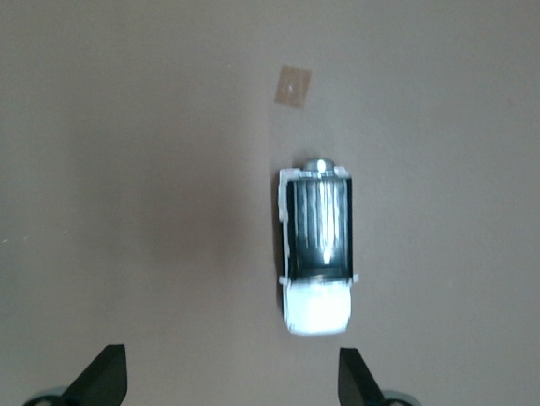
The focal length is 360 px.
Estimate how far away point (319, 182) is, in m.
0.24
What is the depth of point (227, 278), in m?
0.29
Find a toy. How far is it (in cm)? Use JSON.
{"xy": [318, 257], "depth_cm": 24.8}
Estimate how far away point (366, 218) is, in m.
0.29
